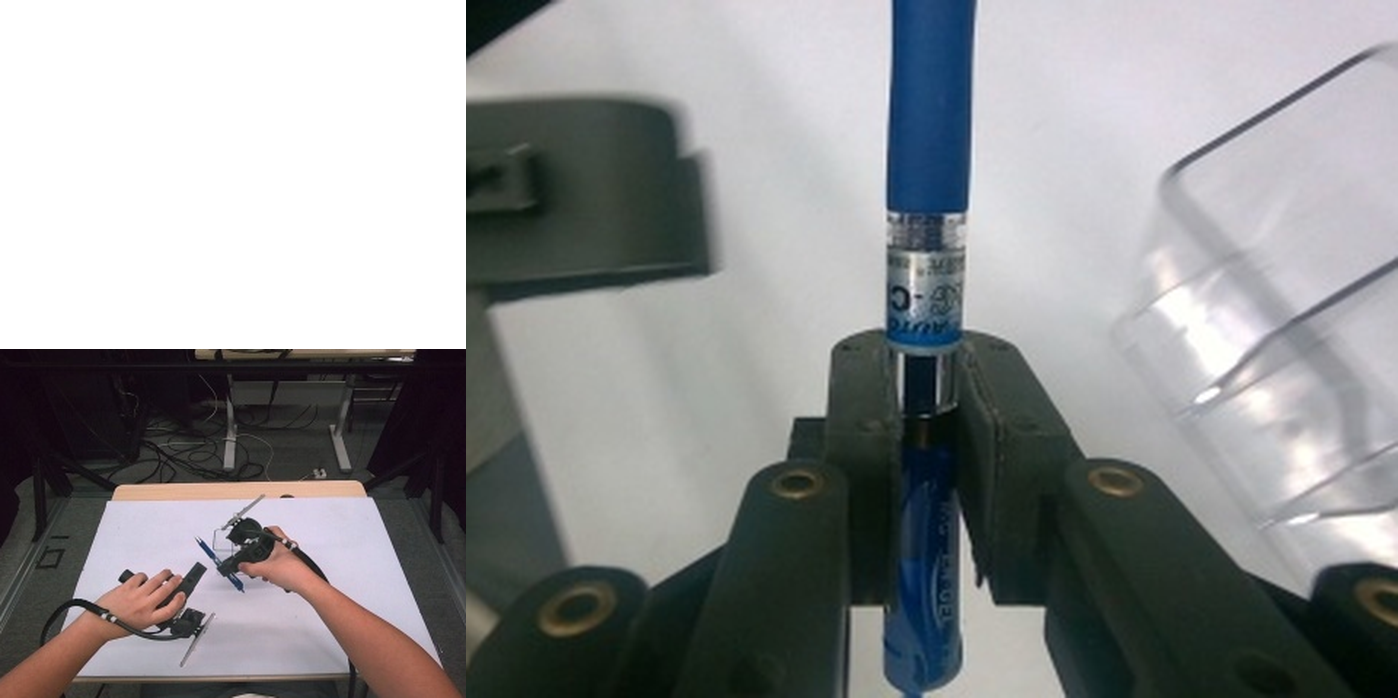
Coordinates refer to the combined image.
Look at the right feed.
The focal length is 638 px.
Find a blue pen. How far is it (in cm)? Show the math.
Location: (926, 129)
Edges: (889, 344), (957, 346)
Apparent size = √((957 − 889)² + (346 − 344)²) = 68 px
Physical size ≈ 1.0 cm
Depth = focal length × physical size ÷ apparent size = 638 × 1.0 ÷ 68 = 9.4 cm
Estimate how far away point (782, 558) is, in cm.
6.0
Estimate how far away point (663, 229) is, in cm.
8.9
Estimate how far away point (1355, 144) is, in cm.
23.9
